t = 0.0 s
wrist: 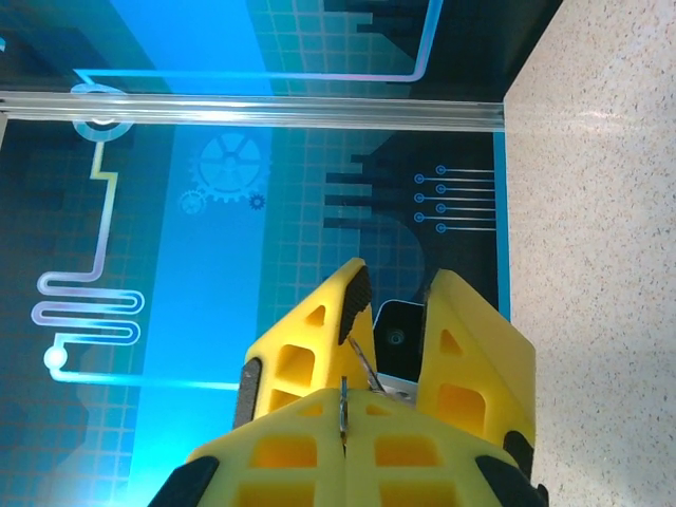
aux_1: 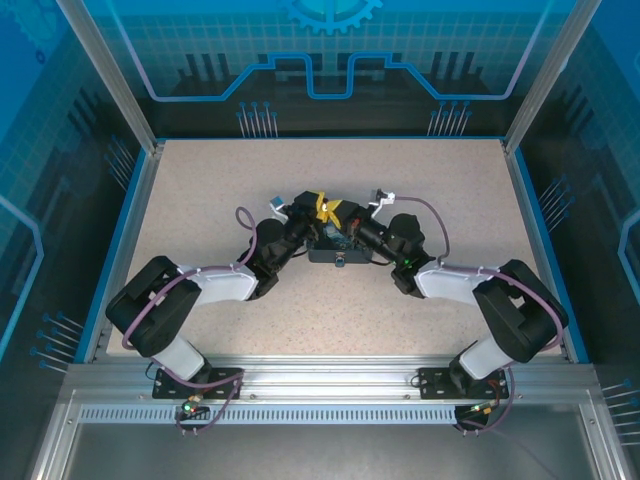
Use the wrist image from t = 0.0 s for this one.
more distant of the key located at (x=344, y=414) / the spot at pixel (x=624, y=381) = the spot at pixel (x=624, y=381)
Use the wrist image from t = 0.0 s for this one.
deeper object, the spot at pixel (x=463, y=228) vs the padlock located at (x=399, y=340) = the spot at pixel (x=463, y=228)
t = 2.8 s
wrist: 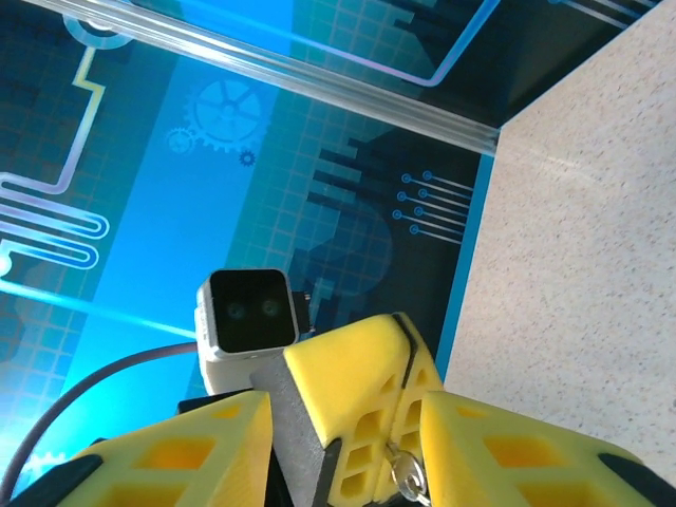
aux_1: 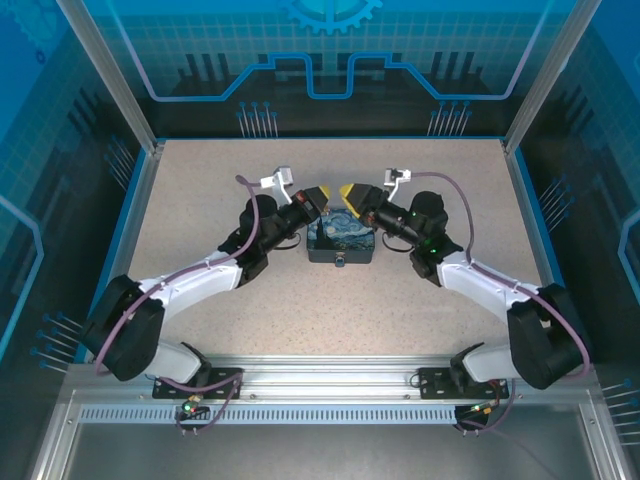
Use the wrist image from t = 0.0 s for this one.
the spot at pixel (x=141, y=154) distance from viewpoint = 0.79 m
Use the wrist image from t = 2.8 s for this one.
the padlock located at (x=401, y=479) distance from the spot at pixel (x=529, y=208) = 0.53 m
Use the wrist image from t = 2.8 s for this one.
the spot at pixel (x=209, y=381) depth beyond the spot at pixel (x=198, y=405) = 0.03 m
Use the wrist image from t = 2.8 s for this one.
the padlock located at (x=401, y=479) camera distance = 0.13 m
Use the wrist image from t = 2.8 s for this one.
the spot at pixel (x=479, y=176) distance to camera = 0.80 m
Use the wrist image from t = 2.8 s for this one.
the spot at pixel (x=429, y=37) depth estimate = 0.61 m
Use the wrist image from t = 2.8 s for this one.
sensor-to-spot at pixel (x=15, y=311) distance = 0.67 m
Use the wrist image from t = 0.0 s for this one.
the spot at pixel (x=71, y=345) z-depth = 0.72 m
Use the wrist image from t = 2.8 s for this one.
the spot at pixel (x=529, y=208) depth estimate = 0.57 m
